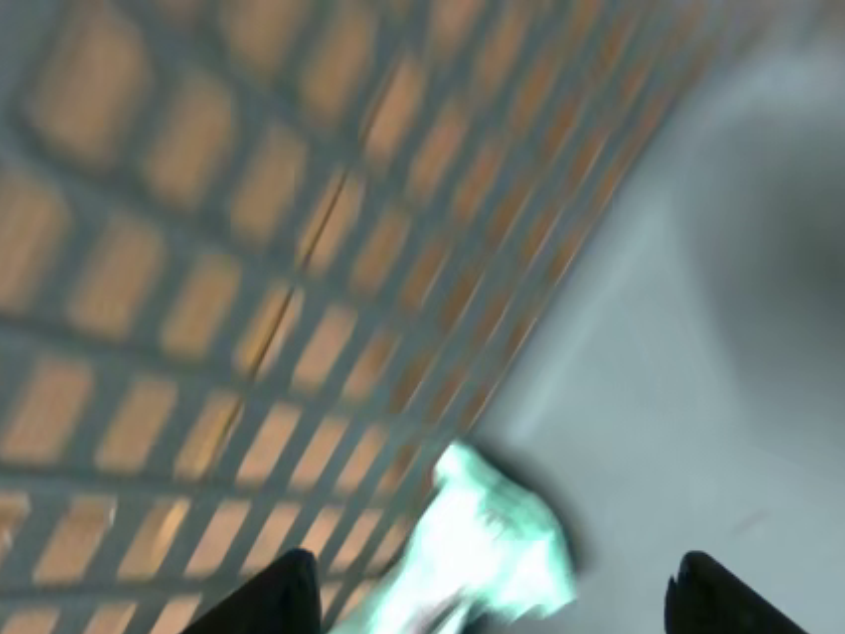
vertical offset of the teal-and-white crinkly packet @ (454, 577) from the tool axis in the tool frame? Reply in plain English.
You'd move 13.0 centimetres down.
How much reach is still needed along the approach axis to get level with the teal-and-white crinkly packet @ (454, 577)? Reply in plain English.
The teal-and-white crinkly packet @ (454, 577): 13.3 centimetres.
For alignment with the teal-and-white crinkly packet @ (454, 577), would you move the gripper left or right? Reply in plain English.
Left for the teal-and-white crinkly packet @ (454, 577).
